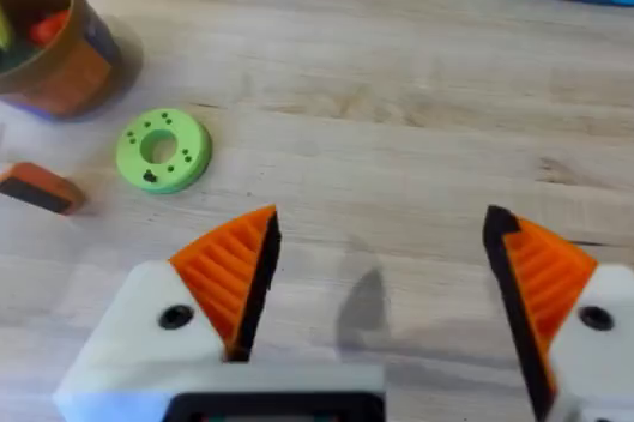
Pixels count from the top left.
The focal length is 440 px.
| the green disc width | 86mm |
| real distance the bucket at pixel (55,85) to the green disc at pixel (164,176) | 128mm |
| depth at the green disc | 428mm |
